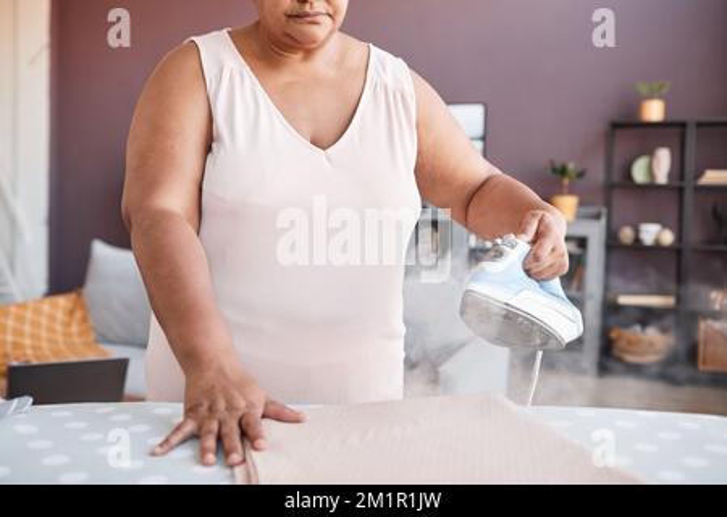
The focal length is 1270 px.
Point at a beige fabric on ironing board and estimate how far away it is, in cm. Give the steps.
Pixel: (420, 448)
Edges: (246, 448), (637, 480)
Size in pixels = √((637 - 246)² + (480 - 448)²) = 392 px
Physical size ≈ 49.4 cm
Depth = focal length × physical size / size in pixels = 1270 × 49.4 / 392 = 160.0 cm
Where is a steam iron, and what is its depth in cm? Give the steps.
Pixel: (517, 302)
Edges: (475, 269), (567, 343)
Size in pixels = √((567 - 475)² + (343 - 269)²) = 118 px
Physical size ≈ 17.3 cm
Depth = focal length × physical size / size in pixels = 1270 × 17.3 / 118 = 186.2 cm
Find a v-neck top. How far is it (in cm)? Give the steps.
Pixel: (306, 236)
Edges: (306, 401), (370, 46)
Size in pixels = √((370 - 306)² + (401 - 46)²) = 361 px
Physical size ≈ 57.1 cm
Depth = focal length × physical size / size in pixels = 1270 × 57.1 / 361 = 200.9 cm
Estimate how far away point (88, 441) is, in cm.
166.2
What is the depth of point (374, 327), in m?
2.069
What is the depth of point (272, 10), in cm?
194.1
